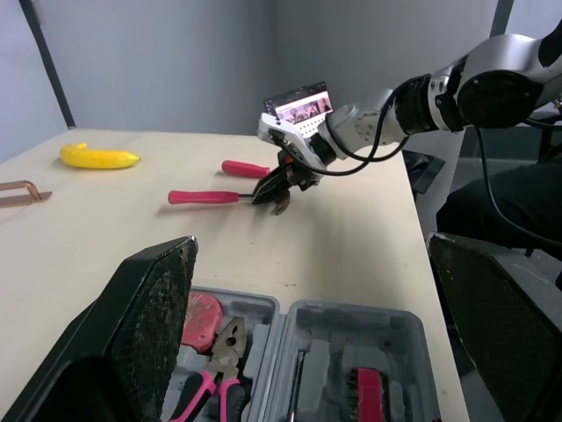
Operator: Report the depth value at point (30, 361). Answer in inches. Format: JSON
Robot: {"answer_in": 12}
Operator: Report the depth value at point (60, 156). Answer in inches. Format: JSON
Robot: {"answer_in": 28}
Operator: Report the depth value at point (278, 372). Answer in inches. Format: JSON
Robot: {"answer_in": 10}
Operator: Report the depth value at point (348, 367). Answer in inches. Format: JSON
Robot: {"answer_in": 11}
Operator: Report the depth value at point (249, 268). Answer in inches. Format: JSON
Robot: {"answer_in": 15}
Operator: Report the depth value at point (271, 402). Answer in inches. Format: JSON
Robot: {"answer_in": 10}
